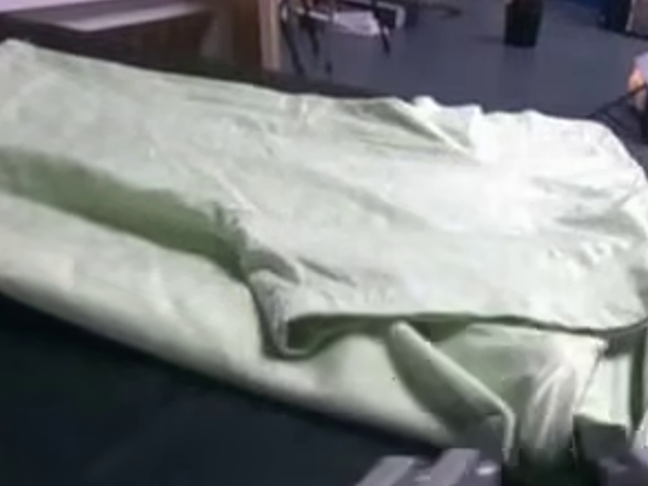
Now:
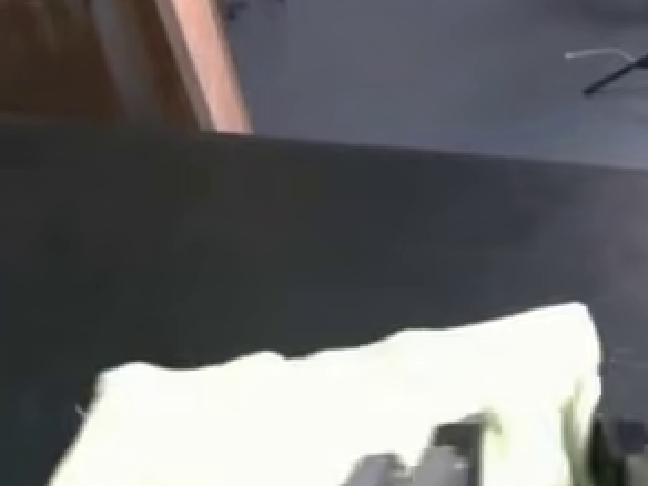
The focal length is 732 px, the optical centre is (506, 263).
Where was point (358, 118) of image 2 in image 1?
hidden
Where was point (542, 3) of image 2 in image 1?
hidden
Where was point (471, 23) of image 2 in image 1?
hidden
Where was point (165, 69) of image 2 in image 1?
hidden
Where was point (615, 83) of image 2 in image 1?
hidden
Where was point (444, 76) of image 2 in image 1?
hidden
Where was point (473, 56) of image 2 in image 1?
hidden
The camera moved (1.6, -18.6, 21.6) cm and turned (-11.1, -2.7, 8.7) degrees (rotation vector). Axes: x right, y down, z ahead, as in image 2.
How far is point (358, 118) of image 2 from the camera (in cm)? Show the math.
Same point in image 1: hidden, so can't triangulate
Depth by eye ≈ 213.4 cm
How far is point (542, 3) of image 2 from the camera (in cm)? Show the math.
Same point in image 1: hidden, so can't triangulate
Depth by eye ≈ 287.8 cm
